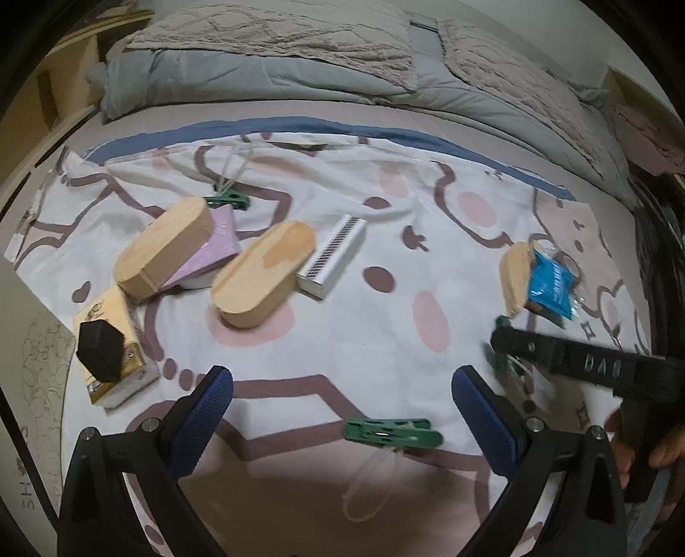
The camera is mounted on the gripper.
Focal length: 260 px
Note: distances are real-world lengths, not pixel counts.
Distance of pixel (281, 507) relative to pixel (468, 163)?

Around 0.379 metres

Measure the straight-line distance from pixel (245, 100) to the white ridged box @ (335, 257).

Around 0.475 metres

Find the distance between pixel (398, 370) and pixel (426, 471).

Around 0.069 metres

